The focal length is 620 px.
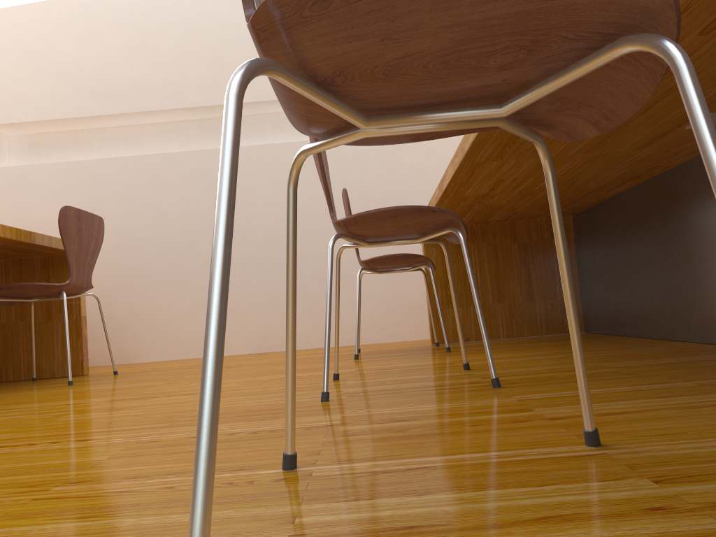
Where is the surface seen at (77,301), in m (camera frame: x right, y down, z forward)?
(-1.27, 0.15, 2.81)

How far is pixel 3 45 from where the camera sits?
12.2 ft

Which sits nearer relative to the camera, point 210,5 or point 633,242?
point 633,242

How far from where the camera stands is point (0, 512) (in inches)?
25.6

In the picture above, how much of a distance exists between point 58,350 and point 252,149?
1.54 meters

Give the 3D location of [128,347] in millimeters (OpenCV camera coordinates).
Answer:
(-1319, 452, 3561)

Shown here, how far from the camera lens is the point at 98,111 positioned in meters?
3.66

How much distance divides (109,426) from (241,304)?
2383 mm

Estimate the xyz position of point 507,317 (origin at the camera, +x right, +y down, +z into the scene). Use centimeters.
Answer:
(71, 23, 295)

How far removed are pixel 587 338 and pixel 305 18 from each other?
236cm

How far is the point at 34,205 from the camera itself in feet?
11.9

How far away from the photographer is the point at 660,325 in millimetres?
2157

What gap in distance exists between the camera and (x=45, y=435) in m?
1.15

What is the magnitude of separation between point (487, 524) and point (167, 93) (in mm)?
3615

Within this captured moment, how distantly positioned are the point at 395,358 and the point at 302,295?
1.34 metres

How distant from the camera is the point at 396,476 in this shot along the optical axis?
0.67 meters

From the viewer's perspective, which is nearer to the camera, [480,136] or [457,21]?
[457,21]

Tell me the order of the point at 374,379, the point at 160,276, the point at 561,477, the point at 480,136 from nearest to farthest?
the point at 561,477, the point at 480,136, the point at 374,379, the point at 160,276

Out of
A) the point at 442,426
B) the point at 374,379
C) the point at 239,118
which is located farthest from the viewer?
the point at 374,379

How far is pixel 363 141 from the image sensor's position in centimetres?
65

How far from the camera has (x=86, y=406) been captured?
1.57 meters

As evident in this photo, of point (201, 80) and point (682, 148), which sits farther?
point (201, 80)

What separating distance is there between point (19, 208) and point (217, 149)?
121 centimetres
